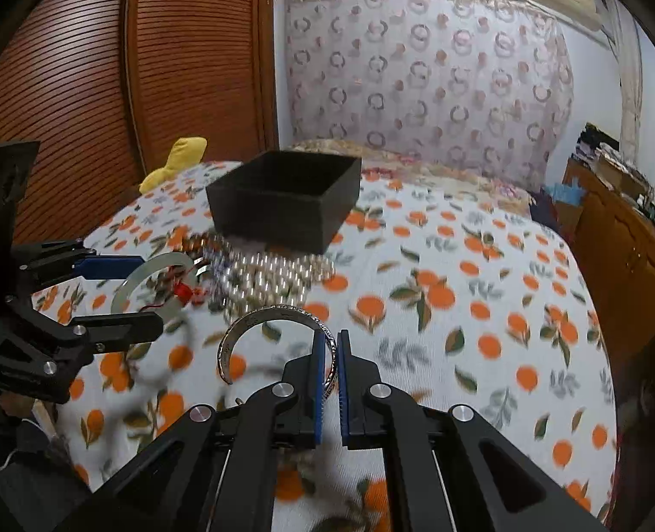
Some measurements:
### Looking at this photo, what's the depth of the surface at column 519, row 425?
Looks like 11.2 cm.

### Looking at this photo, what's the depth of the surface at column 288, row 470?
Looks like 10.8 cm.

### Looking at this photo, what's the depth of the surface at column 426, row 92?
Looks like 156.3 cm.

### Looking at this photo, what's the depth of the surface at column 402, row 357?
Looks like 16.2 cm.

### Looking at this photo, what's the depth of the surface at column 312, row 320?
Looks like 13.3 cm.

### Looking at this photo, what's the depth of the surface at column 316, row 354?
Looks like 9.9 cm.

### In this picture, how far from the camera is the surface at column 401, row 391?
Roughly 7.6 cm.

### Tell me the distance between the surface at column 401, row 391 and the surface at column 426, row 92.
That's roughly 211.9 cm.

